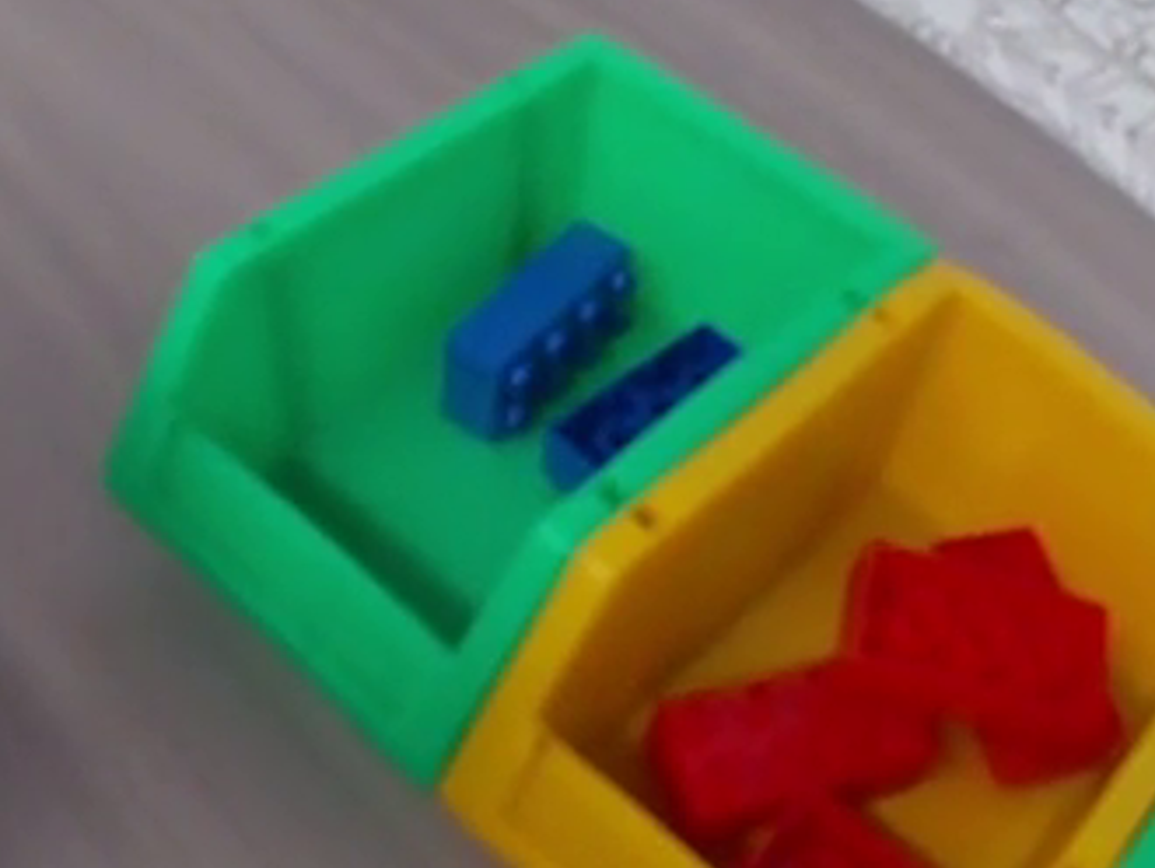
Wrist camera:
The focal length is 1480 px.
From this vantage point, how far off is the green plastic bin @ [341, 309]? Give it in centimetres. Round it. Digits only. 38
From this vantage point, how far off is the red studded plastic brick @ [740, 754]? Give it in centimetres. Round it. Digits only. 33
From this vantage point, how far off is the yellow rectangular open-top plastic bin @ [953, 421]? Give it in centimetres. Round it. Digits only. 37
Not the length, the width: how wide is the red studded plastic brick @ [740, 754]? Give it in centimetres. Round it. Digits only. 3
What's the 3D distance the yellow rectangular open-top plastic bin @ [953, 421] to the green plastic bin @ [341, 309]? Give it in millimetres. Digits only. 164
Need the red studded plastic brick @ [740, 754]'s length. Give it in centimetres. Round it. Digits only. 6
